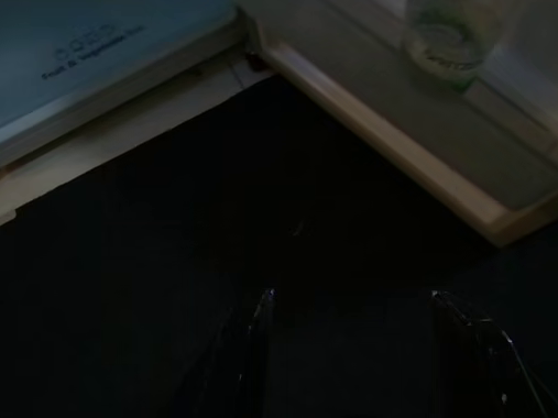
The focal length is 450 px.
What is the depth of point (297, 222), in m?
0.51
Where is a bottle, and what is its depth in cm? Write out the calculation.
Location: (465, 29)
Opposite edges: (404, 41), (496, 41)
Apparent span = 496 - 404 = 92 px
Actual span ≈ 5.8 cm
Depth = focal length * actual span / apparent span = 450 * 5.8 / 92 = 28.4 cm
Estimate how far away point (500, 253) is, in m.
0.49
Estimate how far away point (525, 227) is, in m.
0.43
